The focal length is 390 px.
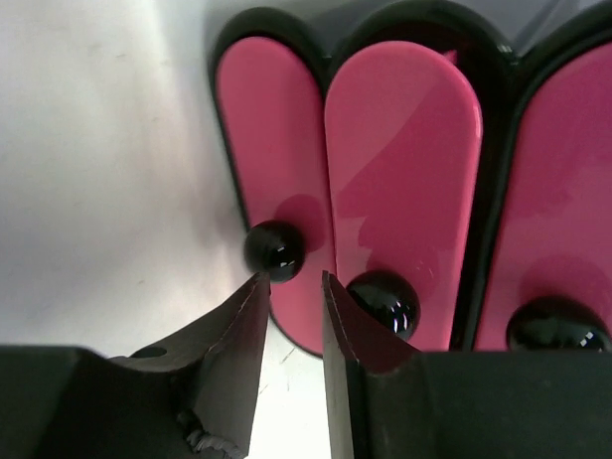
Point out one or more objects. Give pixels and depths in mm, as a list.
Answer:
- drawer box [399, 173]: 135 mm

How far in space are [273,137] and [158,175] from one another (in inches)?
1.96

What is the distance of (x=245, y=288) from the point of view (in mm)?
124

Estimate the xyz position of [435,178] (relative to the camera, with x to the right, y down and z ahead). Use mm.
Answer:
(43, -17, 130)

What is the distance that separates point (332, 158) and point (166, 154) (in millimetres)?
69

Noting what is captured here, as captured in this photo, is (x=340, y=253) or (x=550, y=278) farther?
(x=340, y=253)

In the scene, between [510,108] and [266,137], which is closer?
[510,108]

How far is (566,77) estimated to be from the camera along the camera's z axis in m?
0.098

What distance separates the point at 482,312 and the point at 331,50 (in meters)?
0.114

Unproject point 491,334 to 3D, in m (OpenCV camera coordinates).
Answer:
(0.075, 0.042, 0.154)

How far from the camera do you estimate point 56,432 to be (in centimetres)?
3.1

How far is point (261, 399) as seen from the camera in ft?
0.906

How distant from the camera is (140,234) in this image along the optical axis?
0.523 ft

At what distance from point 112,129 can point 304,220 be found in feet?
0.275

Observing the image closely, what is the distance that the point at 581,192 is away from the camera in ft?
0.361

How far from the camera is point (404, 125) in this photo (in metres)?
0.126

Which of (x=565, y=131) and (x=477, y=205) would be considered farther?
(x=477, y=205)

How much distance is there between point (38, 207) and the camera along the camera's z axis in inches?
4.91
